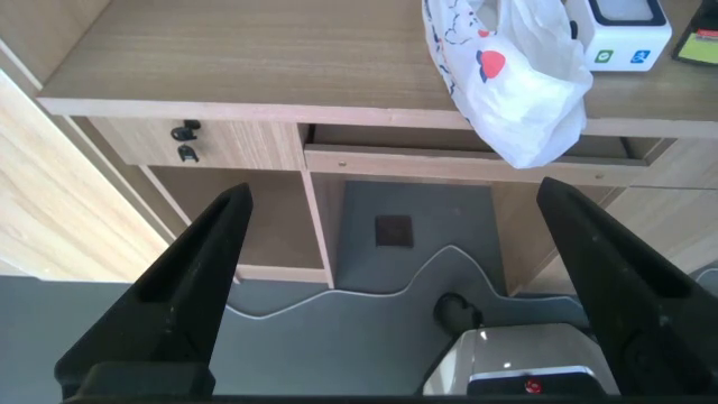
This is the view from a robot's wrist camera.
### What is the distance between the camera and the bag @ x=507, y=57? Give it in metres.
0.315 m

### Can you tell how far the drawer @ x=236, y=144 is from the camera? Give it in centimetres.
49.7 cm

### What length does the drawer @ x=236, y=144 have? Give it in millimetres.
268 mm

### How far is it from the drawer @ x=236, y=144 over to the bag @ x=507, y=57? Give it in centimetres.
34.6 cm

